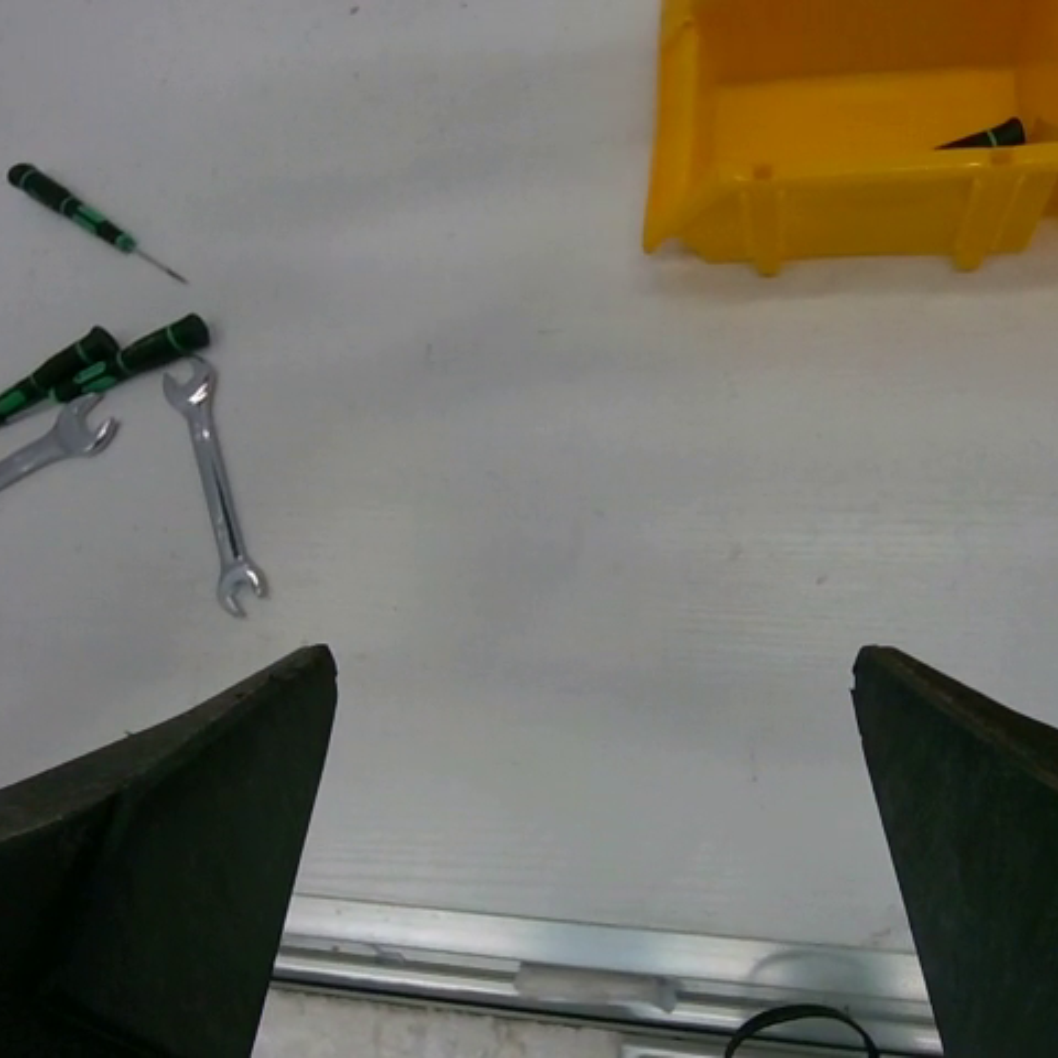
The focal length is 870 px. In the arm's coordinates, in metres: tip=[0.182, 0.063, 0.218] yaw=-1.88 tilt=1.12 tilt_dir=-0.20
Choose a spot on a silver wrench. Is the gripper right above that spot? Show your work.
Silver wrench: at (190, 397)
Where the gripper would land: (724, 727)
Offset right in the image: about -0.277 m
Offset up in the image: about 0.179 m
Image right, in the arm's axes = (cos(yaw), sin(yaw)) = (cos(-1.88), sin(-1.88)) = (-0.304, -0.953)
Image up, in the arm's axes = (-sin(yaw), cos(yaw)) = (0.953, -0.304)
Move = offset right * image right + offset up * image up = -0.277 * (-0.304, -0.953) + 0.179 * (0.953, -0.304) = (0.255, 0.210) m
Target = tip + move = (0.182, 0.063) + (0.255, 0.210) = (0.437, 0.273) m
Length of the move = sqrt(0.255^2 + 0.210^2) = 0.330 m
Lined up (within 0.02 m)? 0.330 >= 0.02, so no
